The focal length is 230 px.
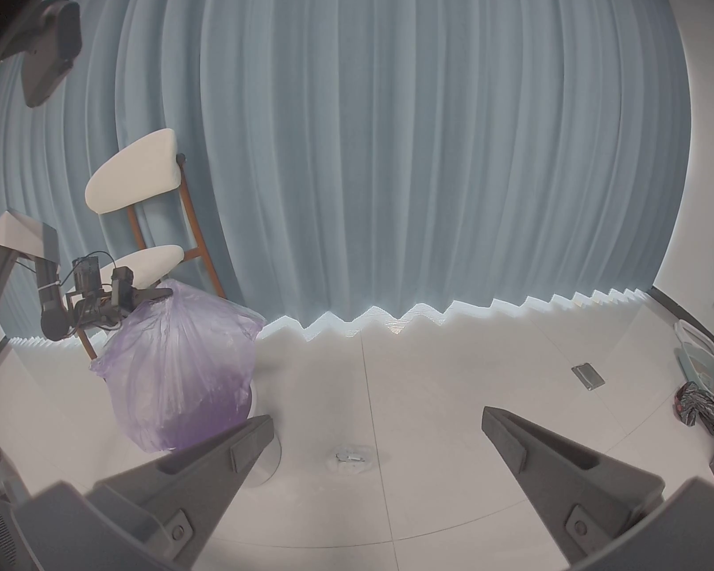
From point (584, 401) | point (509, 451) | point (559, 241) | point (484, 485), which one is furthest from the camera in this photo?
point (559, 241)

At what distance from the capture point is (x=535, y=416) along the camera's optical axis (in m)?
0.493

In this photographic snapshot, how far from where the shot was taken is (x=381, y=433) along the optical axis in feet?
1.761

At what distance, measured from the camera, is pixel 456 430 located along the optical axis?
1.682ft

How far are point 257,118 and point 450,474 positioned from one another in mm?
1073

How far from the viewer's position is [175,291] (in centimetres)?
37.5

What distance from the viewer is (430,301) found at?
0.913 meters

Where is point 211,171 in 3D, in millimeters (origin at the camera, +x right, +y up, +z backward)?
(-430, 339, -585)

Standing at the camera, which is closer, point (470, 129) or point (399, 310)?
point (470, 129)

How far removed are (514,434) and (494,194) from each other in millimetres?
821

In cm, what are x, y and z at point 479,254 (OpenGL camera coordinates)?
(46.1, 12.5, -79.3)

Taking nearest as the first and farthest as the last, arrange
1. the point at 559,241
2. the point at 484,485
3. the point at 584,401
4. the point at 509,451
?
the point at 509,451
the point at 484,485
the point at 584,401
the point at 559,241

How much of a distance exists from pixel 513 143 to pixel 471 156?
0.170 meters

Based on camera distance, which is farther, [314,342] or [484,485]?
[314,342]

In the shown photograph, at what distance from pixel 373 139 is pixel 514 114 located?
18.20 inches

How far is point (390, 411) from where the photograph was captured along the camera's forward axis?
1.939 feet

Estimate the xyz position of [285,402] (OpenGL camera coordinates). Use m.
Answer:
(-0.222, -0.347, -0.628)

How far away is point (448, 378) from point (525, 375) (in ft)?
0.943

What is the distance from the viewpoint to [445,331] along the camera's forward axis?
850mm

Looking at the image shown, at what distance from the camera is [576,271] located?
2.619ft

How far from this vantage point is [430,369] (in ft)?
2.317

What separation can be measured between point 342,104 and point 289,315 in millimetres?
789

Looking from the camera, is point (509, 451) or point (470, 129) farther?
point (470, 129)
